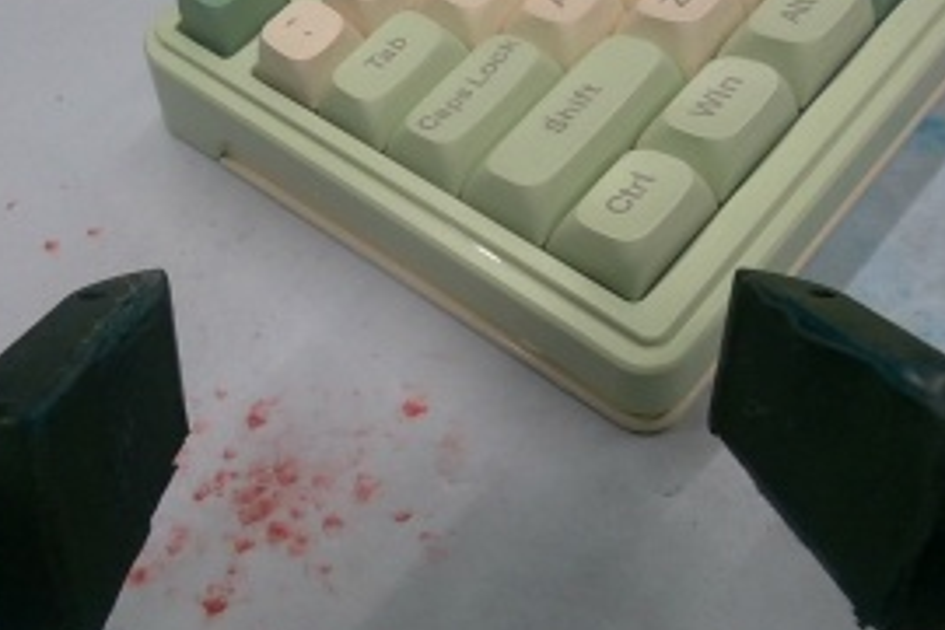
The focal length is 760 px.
Want the Ctrl key located at (628, 229) farther from the image centre? Push it from which side, right or left?
A: left
B: right
-> A
If someone accidentally deleted half the image and the Ctrl key located at (628, 229) vanished, which half went, right or left?
A: left
B: right
-> B
